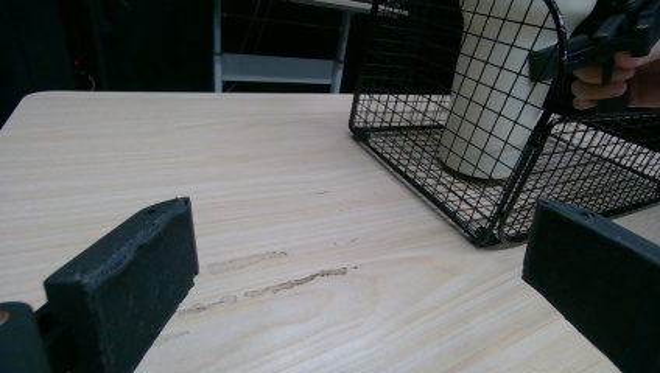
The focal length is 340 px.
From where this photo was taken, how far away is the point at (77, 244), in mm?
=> Approximately 199 millimeters.
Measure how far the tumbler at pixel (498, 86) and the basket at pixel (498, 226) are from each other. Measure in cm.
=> Approximately 13.4 centimeters.
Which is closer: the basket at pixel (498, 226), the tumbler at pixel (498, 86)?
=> The basket.
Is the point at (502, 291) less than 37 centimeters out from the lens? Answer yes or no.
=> Yes.
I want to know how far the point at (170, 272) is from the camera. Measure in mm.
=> Approximately 74 millimeters.
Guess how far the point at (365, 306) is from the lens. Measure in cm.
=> Approximately 18.7 centimeters.
